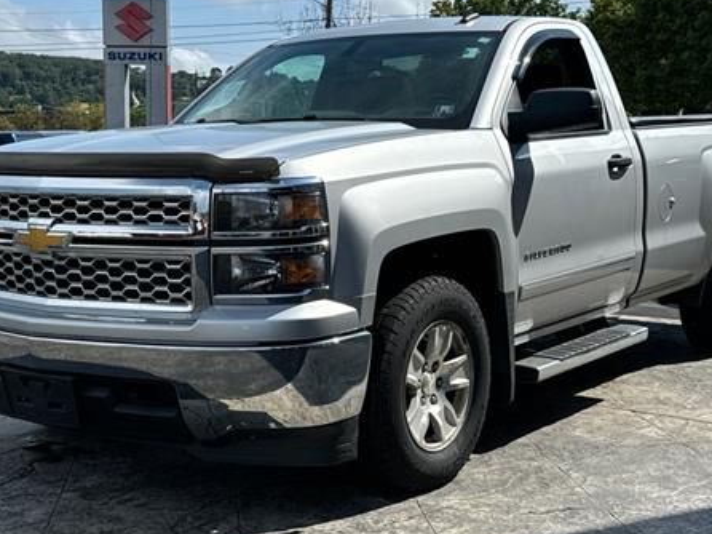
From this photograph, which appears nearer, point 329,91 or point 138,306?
point 138,306

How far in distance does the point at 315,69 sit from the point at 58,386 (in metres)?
2.34

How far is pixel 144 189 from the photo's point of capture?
3701 mm

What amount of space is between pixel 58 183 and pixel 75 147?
30 cm

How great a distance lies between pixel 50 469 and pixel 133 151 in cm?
180

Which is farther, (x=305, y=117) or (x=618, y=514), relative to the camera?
(x=305, y=117)

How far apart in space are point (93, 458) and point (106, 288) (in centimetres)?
149

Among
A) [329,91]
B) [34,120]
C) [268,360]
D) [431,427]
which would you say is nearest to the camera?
[268,360]

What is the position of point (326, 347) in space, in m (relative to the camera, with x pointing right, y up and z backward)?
(-0.10, -0.28, -3.66)

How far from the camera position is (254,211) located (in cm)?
362

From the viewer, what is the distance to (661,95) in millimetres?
58889

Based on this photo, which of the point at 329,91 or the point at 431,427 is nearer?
the point at 431,427

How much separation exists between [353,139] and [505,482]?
1652mm

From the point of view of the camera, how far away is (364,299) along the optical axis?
3812 mm

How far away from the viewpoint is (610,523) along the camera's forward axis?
4079 mm

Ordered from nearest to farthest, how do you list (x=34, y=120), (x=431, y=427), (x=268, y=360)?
(x=268, y=360) → (x=431, y=427) → (x=34, y=120)

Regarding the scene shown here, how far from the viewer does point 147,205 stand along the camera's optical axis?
12.2ft

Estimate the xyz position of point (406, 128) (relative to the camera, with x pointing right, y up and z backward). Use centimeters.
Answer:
(22, 60, -455)

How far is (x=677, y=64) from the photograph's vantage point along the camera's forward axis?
57564 mm

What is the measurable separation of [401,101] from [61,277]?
189cm

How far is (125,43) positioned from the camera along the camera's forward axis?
15367 millimetres

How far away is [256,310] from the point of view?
11.9 feet

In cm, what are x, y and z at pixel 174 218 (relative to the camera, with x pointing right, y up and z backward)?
(-64, 17, -368)
